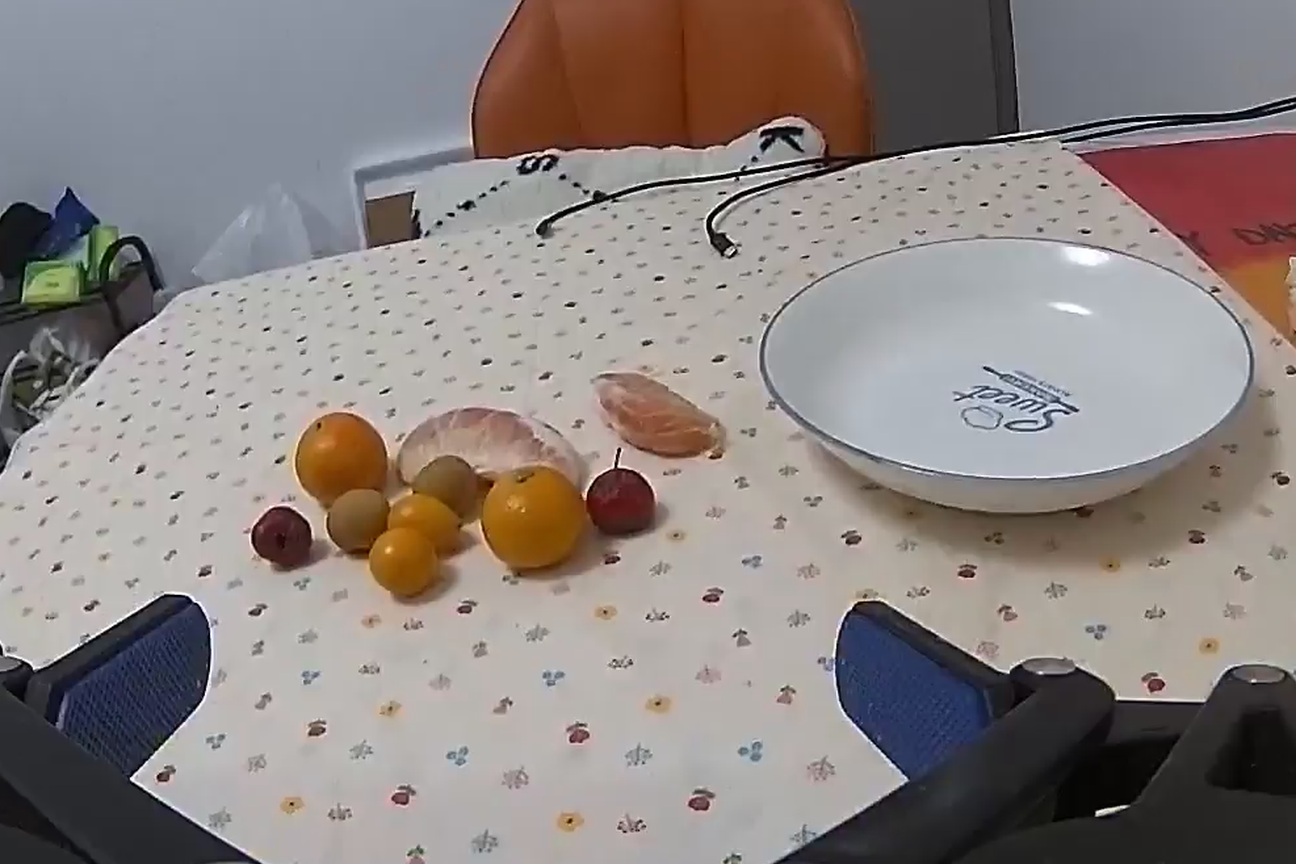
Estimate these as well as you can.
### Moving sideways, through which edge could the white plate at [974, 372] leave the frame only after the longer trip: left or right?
left

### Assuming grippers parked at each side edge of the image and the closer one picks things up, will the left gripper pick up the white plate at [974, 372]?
no

